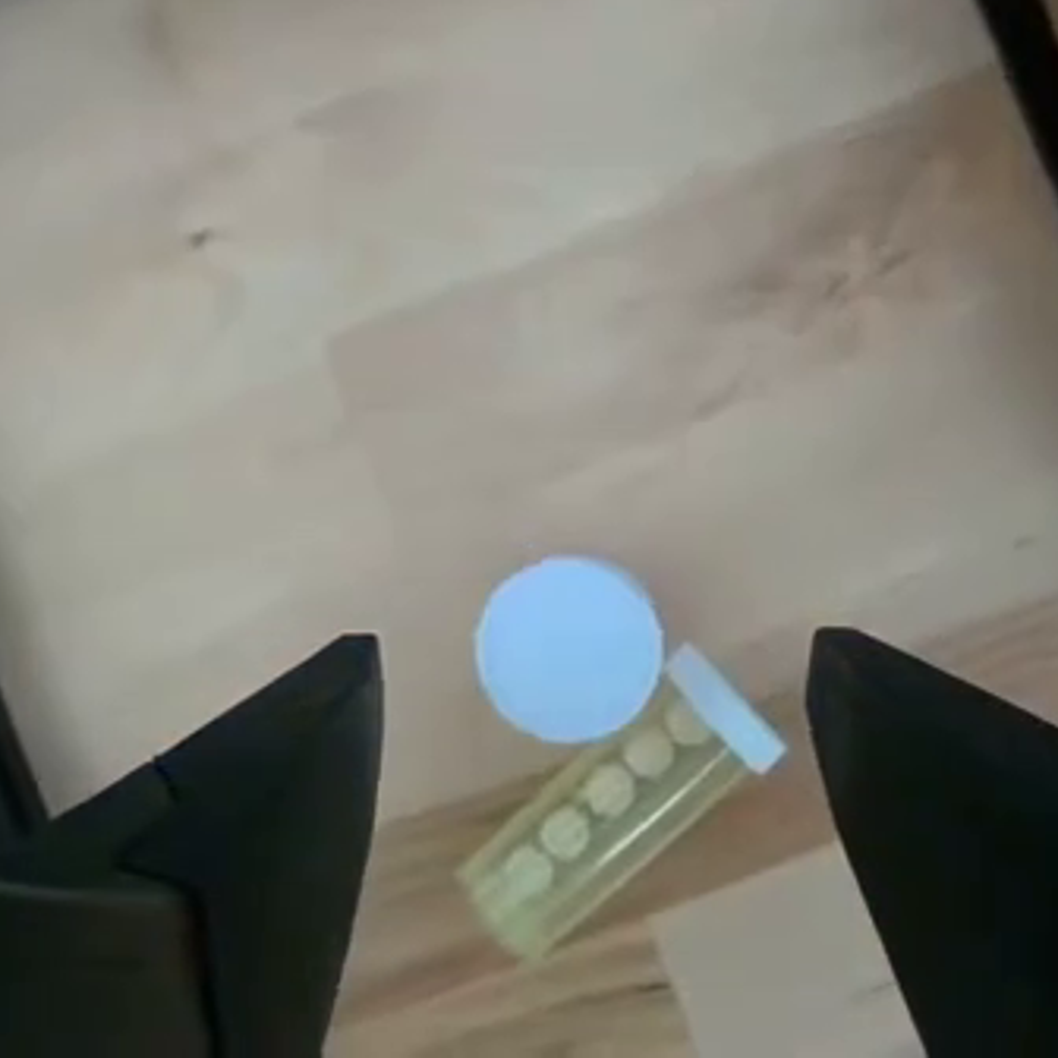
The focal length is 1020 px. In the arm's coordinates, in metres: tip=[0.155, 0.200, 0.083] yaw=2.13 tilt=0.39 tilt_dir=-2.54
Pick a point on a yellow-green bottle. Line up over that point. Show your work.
Yellow-green bottle: at (593, 817)
Going straight down, the gripper lands at: (579, 649)
Error right in the picture ≈ 0.005 m
Error up in the picture ≈ -0.037 m
Picture right, in the arm's axes = (cos(yaw), sin(yaw)) = (cos(2.13), sin(2.13)) = (-0.531, 0.848)
Picture up, in the arm's axes = (-sin(yaw), cos(yaw)) = (-0.848, -0.531)
Move = error right × picture right + error up × picture up = 0.005 × (-0.531, 0.848) + (-0.037) × (-0.848, -0.531) = (0.029, 0.024) m
New position = tip + move = (0.155, 0.200) + (0.029, 0.024) = (0.184, 0.224) m
Distance to move = √(0.029² + 0.024²) = 0.038 m
Lined up to begin with (within 0.02 m)? 0.038 ≥ 0.02, so no
